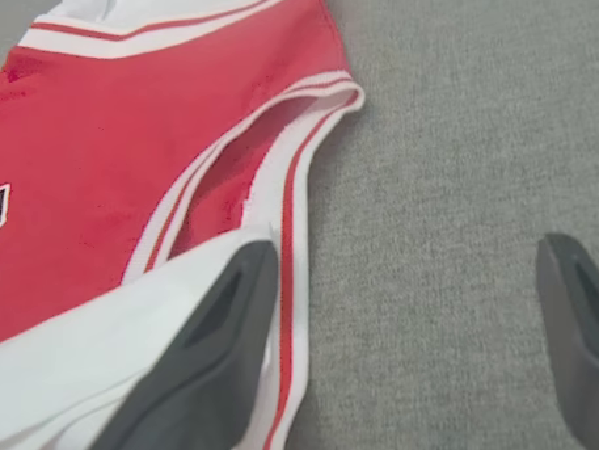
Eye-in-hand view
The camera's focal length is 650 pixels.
[request] Check if the spot at pixel (x=498, y=236) is closer to camera than the folded white sleeve at (x=45, y=385). Return a boolean.
[reply] true
[request] Is the spot at pixel (x=489, y=395) more distant from the camera than 3 inches? Return a boolean.
[reply] true
[request] Could you work out the distance between the folded white sleeve at (x=45, y=385) and the spot at pixel (x=576, y=100)? (Unit: inches) Just the number.
[reply] 6.6
[request] Give me the depth of the spot at pixel (x=160, y=301). (Unit: inches) Just the number.
[reply] 7.5
[request] Compute the norm of the vector from the spot at pixel (x=42, y=186) to the spot at pixel (x=489, y=395). (Unit: inches) Just the number.
[reply] 7.4
[request] Range to the spot at pixel (x=219, y=180)? (Unit: inches) Just the number.
[reply] 8.6
